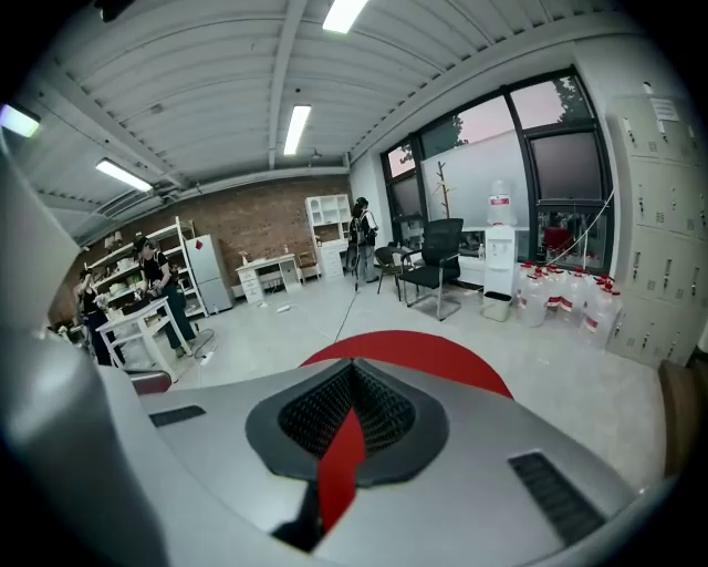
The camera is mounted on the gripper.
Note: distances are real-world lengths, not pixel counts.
1. What's the length of the vector from the spot at pixel column 233, row 192 to the spot at pixel column 447, row 337? Roughly is fine.
about 4.4 meters
2. Please identify which of the spot at pixel column 221, row 238 and the spot at pixel column 447, row 337 is nearest the camera.
the spot at pixel column 447, row 337
3. As seen in the photo, which lies farther from the camera: the spot at pixel column 318, row 163 or the spot at pixel column 413, row 291?
the spot at pixel column 318, row 163
4. Guess how far the spot at pixel column 322, row 223 is from the lens. Roughly is fine.
about 3.6 meters
5. Tell me the distance from the camera to the spot at pixel column 233, row 192. Roughly is fine.
about 2.8 meters
6. Estimate the distance from the camera to the spot at pixel column 251, row 295. Roughly is fine.
about 3.0 meters
7. Between the spot at pixel column 413, row 291 and the spot at pixel column 251, row 295, what's the distance? Roughly is fine.
about 2.9 meters
8. In the actual world, the spot at pixel column 318, row 163 is how far from the spot at pixel column 322, row 223? Roughly is fine.
about 1.5 meters
